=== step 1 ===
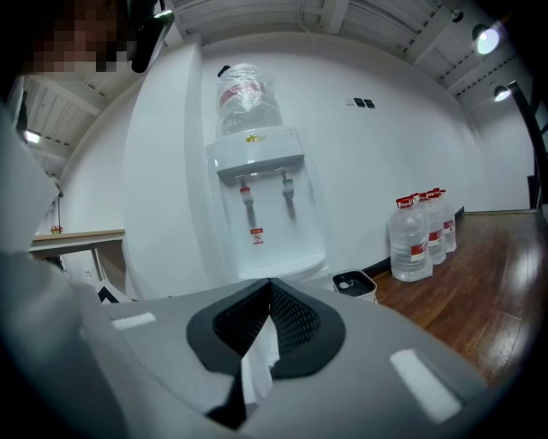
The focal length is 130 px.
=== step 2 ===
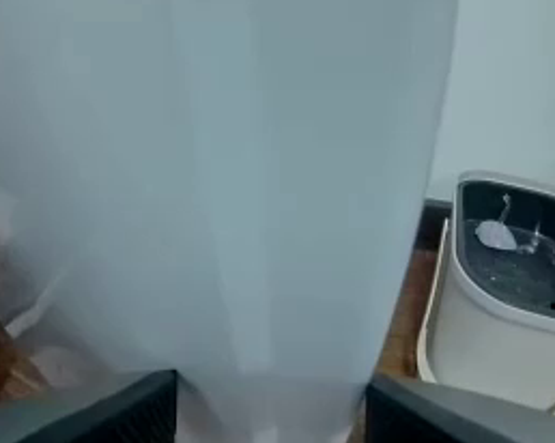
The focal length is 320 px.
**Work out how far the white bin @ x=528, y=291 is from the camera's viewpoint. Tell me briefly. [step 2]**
From where the picture was taken, the white bin @ x=528, y=291 is about 26.7 centimeters away.

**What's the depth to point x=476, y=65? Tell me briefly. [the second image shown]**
From the lens, point x=476, y=65 is about 34.6 centimeters away.

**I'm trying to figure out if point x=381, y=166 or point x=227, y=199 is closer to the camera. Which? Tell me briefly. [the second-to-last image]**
Comparing how far point x=381, y=166 and point x=227, y=199 are from the camera, the nearer is point x=227, y=199.

